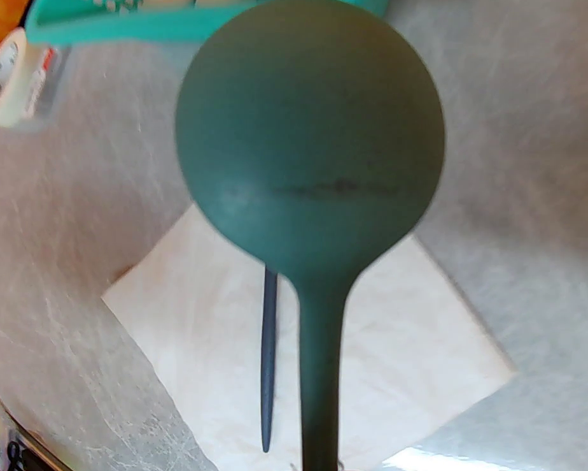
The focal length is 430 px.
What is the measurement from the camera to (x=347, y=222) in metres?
0.07

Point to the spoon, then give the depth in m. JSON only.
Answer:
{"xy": [309, 132], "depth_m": 0.064}

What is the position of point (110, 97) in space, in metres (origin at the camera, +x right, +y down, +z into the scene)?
(-0.158, -0.121, 0.327)

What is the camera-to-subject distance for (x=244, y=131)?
6.6 centimetres

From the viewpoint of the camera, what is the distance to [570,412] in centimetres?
17.6

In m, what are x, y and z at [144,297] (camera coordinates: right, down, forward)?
(-0.108, 0.043, 0.292)

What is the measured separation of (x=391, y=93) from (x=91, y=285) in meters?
0.32

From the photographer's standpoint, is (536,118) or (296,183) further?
(536,118)

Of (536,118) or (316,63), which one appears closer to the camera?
(316,63)

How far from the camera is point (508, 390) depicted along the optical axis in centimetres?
19.3

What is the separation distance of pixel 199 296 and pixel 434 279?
14.6cm

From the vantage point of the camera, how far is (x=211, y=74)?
0.07 m

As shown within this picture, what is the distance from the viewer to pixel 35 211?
365 millimetres

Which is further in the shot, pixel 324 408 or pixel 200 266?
pixel 200 266

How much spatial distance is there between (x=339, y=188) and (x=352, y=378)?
183 mm

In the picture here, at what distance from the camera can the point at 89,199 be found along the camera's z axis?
327mm

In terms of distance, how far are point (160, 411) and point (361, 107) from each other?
0.29m

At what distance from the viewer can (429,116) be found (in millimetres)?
69
